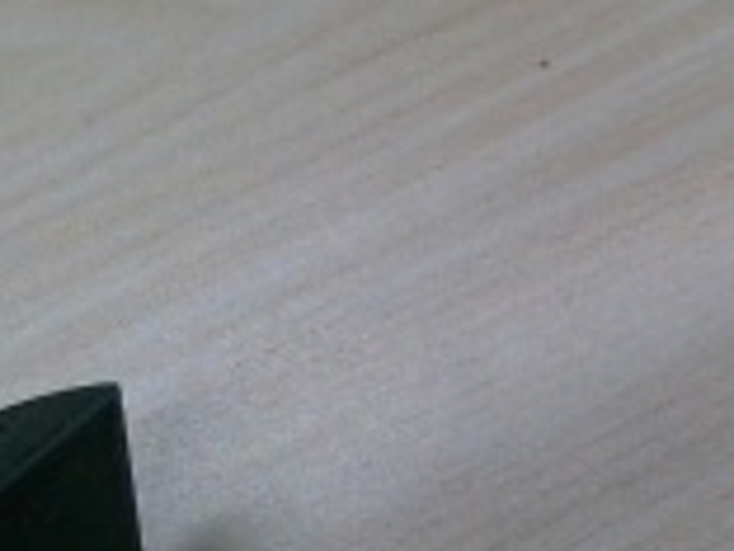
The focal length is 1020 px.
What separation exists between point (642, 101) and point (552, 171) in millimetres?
21

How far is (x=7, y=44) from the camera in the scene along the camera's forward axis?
19.6 cm

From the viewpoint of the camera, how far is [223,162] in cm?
17.5

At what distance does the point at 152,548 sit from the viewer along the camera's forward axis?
141 millimetres

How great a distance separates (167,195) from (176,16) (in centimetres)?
3.9

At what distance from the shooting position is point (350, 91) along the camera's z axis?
17.9cm

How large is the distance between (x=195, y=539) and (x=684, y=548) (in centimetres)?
6.6

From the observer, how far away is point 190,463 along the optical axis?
0.147m

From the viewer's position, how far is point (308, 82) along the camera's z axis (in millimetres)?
182

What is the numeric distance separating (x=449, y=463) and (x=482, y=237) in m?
0.038

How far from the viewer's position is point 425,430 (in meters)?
0.144

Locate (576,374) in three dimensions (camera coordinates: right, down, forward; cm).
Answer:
(3.1, 1.4, 14.5)

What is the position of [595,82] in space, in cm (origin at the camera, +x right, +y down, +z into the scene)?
(3.9, -3.3, 17.3)

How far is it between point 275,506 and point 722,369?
0.066 m

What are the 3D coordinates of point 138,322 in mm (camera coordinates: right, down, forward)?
(-33, 7, 161)

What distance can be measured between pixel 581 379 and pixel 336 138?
59 mm

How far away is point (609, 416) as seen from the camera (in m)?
0.141

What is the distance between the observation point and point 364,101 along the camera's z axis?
0.583ft
